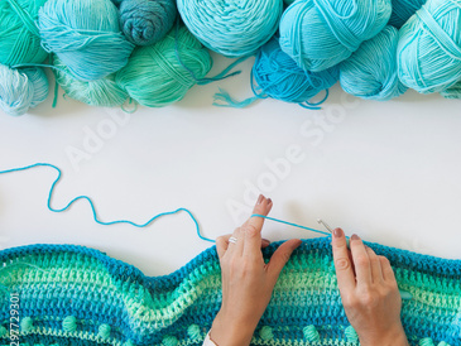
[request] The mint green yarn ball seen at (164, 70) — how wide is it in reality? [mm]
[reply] 69
